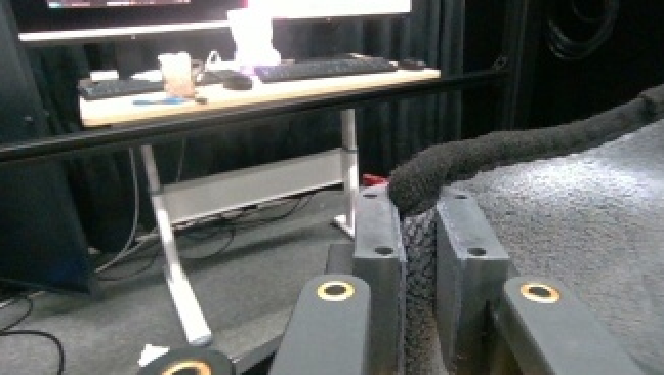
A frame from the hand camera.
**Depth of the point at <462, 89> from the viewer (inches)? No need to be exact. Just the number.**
50

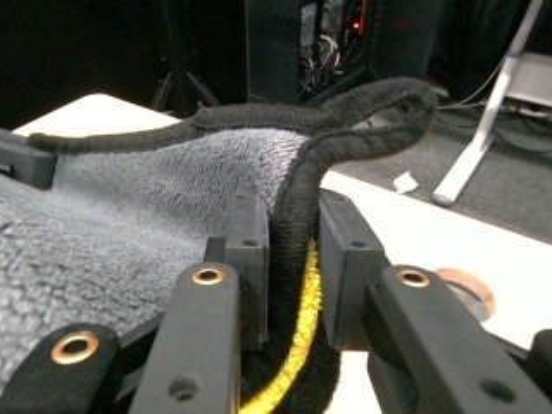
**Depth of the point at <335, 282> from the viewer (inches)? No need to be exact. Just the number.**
3

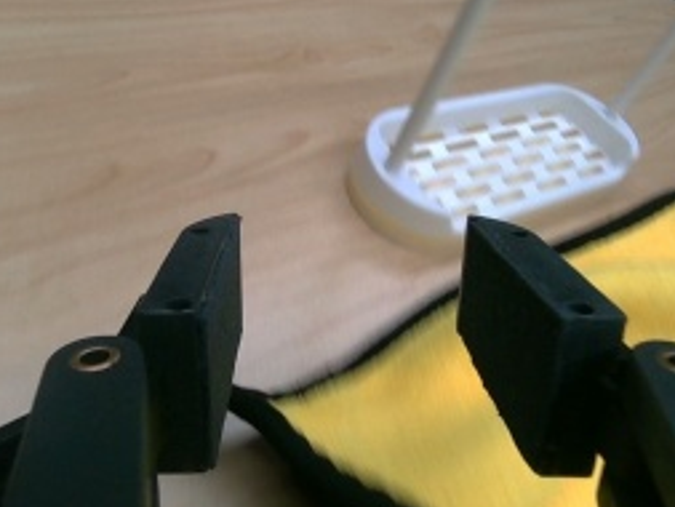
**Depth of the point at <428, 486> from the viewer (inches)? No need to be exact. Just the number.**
7

